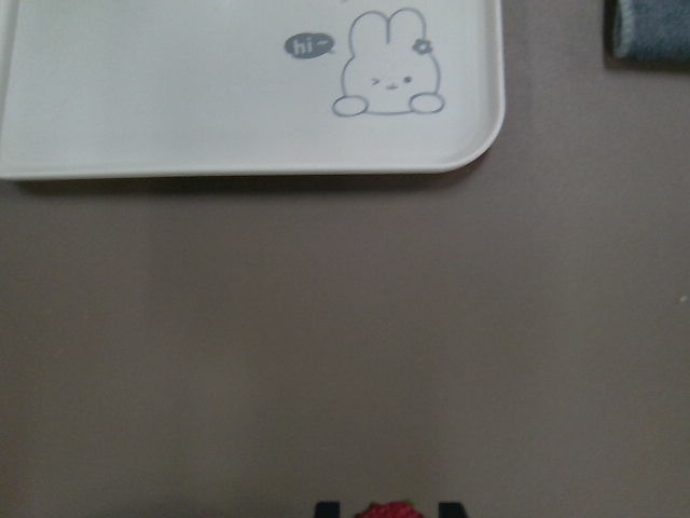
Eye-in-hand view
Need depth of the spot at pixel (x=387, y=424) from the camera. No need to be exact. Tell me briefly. Roughly 25 cm.
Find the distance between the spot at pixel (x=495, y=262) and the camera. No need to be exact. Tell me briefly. Estimated at 25 cm.
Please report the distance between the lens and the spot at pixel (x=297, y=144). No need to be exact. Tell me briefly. It's about 27 cm away.
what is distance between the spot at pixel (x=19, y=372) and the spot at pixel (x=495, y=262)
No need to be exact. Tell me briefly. Around 27 cm, point to point.
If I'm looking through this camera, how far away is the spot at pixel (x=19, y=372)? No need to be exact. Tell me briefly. Roughly 28 cm from the viewpoint.
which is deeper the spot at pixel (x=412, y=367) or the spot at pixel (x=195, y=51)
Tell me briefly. That would be the spot at pixel (x=195, y=51).
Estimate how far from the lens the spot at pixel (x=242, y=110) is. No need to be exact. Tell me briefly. 28 cm.
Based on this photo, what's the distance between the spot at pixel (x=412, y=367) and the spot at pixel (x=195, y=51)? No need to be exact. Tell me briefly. Roughly 22 cm.
